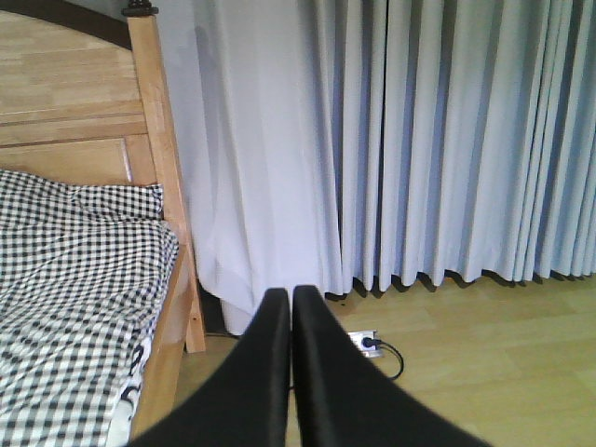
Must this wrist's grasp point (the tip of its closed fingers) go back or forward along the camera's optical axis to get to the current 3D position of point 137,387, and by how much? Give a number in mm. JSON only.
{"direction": "forward", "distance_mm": 707}

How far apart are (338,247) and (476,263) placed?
52.7cm

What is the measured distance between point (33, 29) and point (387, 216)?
115.4 cm

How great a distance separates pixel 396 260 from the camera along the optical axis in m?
1.71

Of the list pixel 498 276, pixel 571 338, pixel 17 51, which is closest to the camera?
pixel 17 51

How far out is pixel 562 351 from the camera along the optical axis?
1.42 m

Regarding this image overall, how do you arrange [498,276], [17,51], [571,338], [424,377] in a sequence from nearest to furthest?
[17,51] → [424,377] → [571,338] → [498,276]

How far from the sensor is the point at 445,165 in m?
1.55

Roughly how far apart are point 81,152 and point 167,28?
1.321ft

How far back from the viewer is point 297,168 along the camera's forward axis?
1.39 m

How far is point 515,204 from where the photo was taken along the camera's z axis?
5.289 feet

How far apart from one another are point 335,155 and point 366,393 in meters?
1.46

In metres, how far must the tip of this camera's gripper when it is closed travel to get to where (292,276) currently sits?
1.36

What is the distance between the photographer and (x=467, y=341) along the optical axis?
148.3 cm

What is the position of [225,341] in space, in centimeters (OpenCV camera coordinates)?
(-21.7, 47.4, 160.1)

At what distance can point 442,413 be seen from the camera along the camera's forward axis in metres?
1.23

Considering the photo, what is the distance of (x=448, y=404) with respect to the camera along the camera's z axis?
1258 millimetres

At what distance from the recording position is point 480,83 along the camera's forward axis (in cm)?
150.6

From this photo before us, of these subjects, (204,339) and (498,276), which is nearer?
(204,339)

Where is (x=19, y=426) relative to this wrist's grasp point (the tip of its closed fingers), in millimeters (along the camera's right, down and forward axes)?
(-371, 275, 519)

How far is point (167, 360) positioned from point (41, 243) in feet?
1.31

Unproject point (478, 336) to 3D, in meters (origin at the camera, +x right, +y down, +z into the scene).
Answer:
(0.608, 0.426, 1.499)

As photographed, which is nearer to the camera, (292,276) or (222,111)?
(222,111)

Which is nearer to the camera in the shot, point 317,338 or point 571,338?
point 317,338

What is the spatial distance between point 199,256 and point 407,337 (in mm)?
721

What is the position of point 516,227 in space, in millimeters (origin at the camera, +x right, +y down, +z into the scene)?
(795, 82, 1632)

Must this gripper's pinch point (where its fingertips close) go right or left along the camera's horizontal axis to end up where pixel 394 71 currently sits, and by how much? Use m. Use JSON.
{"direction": "right", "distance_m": 0.319}
